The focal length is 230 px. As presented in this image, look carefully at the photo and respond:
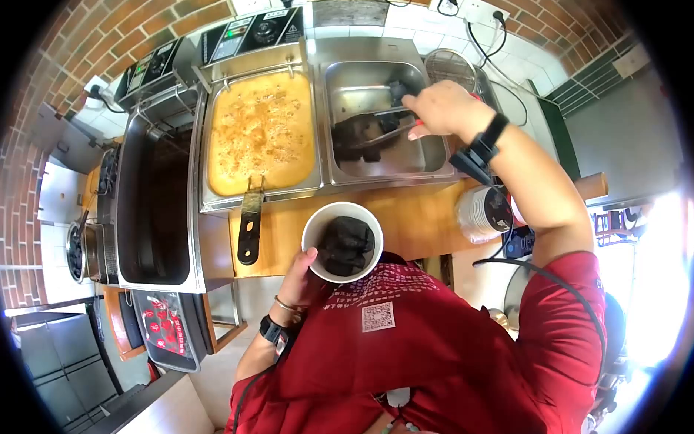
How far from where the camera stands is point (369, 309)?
24.7 cm

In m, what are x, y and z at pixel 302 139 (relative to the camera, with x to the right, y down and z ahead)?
(-0.091, -0.159, 0.443)

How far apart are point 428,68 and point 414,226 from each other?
0.548 meters

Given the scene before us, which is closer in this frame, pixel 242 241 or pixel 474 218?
pixel 242 241

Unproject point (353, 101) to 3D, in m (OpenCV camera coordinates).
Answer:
(0.018, -0.305, 0.551)

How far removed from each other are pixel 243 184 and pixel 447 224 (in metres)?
0.539

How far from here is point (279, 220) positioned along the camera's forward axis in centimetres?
58.4

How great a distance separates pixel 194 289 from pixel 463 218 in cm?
68.7

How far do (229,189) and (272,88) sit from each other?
0.841 ft

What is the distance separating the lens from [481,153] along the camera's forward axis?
0.254 m

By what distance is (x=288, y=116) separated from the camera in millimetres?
444

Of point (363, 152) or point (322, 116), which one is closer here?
point (322, 116)

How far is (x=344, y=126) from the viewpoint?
53.2 cm

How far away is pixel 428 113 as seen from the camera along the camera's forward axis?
0.308m

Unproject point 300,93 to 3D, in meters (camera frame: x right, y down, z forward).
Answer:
(-0.103, -0.278, 0.453)

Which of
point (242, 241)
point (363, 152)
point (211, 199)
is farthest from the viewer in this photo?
point (363, 152)

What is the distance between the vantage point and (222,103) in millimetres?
441

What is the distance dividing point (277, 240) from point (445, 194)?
0.492m

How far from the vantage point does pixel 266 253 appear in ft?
1.883

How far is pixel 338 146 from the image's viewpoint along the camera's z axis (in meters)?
0.530

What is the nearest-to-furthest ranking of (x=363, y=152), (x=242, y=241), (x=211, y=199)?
(x=242, y=241)
(x=211, y=199)
(x=363, y=152)

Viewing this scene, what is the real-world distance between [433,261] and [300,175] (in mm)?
764
